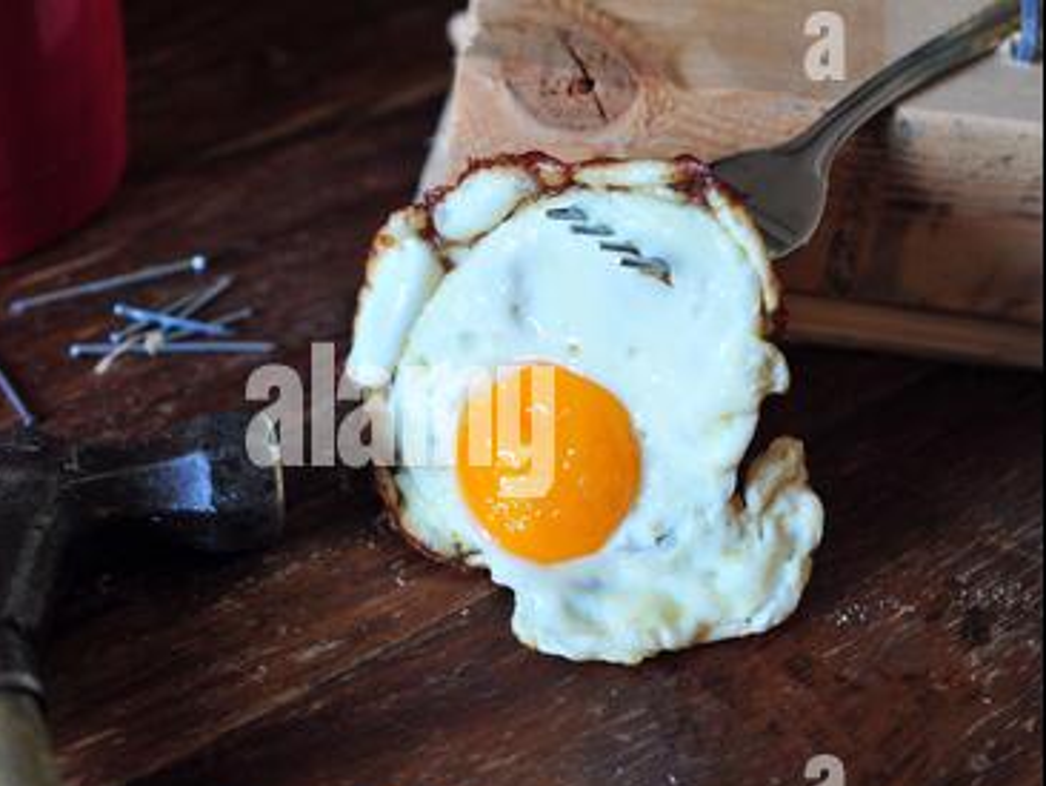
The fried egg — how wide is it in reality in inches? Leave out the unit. 3.6
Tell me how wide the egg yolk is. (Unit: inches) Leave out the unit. 1.5
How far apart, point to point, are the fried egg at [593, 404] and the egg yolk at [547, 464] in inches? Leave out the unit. 0.6
